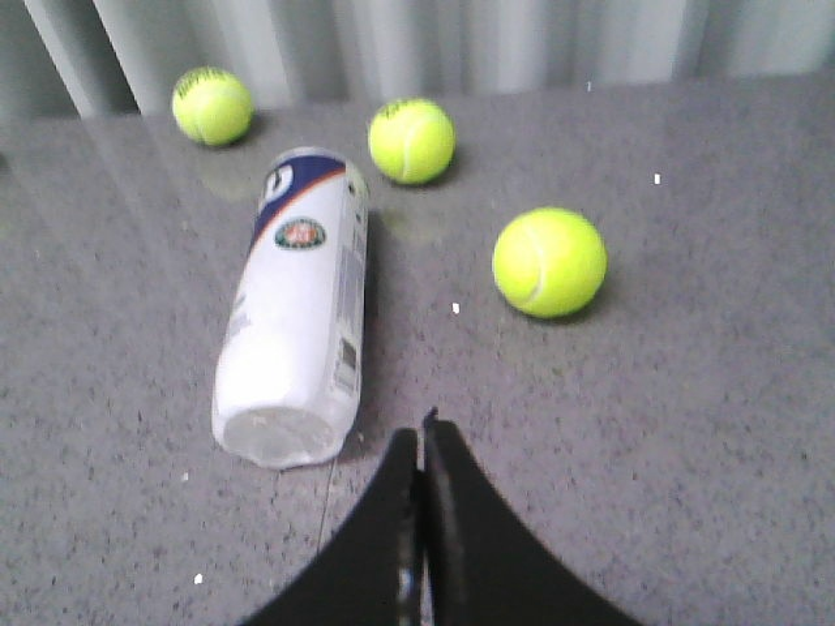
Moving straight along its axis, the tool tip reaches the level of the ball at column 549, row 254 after 9.9 in.
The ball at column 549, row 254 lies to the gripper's right.
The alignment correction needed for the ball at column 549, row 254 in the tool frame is 2.8 in right and 1.3 in down.
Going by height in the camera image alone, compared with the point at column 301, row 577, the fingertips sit higher.
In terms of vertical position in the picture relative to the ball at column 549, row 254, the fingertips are further down.
